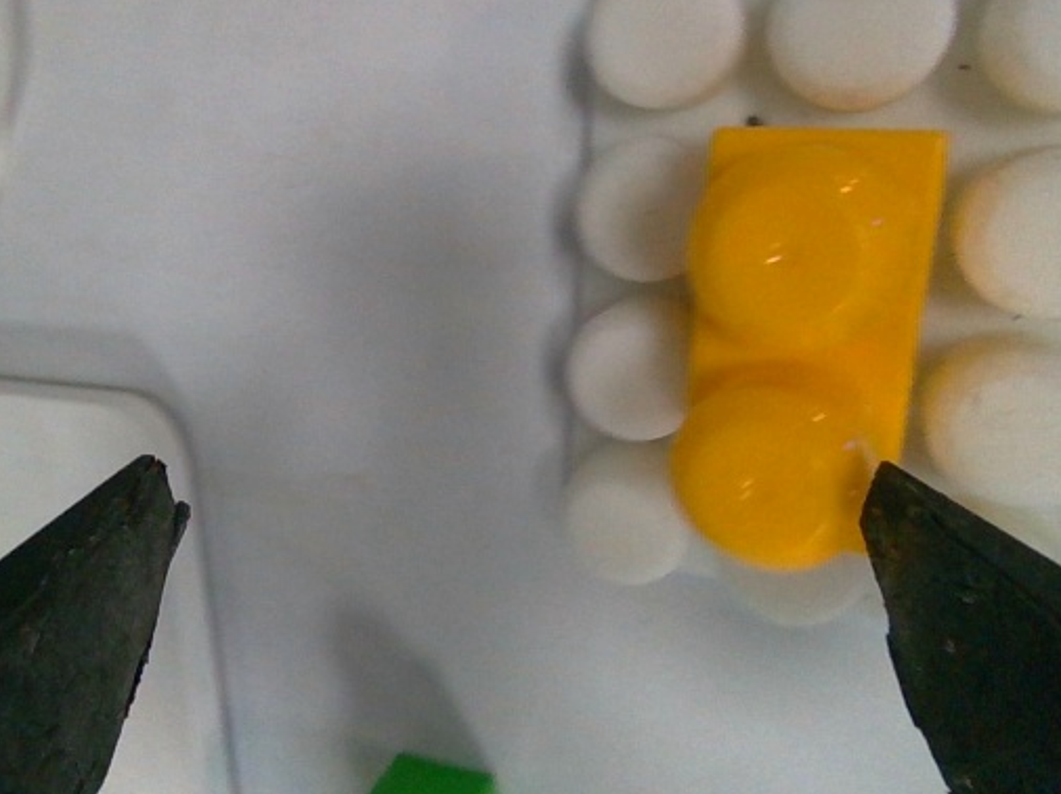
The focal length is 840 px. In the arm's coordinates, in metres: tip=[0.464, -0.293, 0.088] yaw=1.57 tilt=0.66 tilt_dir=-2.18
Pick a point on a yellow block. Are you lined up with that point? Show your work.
Yellow block: pixel (806, 344)
Going straight down, the gripper lands at: (675, 383)
Error right in the picture ≈ 0.027 m
Error up in the picture ≈ 0.015 m
Picture right, in the arm's axes = (cos(yaw), sin(yaw)) = (cos(1.57), sin(1.57)) = (0.001, 1.000)
Picture up, in the arm's axes = (-sin(yaw), cos(yaw)) = (-1.000, 0.001)
Move = error right × picture right + error up × picture up = 0.027 × (0.001, 1.000) + 0.015 × (-1.000, 0.001) = (-0.015, 0.027) m
Goal = tip + move = (0.464, -0.293) + (-0.015, 0.027) = (0.449, -0.266) m
Length of the move = √((-0.015)² + 0.027²) = 0.031 m
Lined up (within 0.02 m)? 0.031 ≥ 0.02, so no
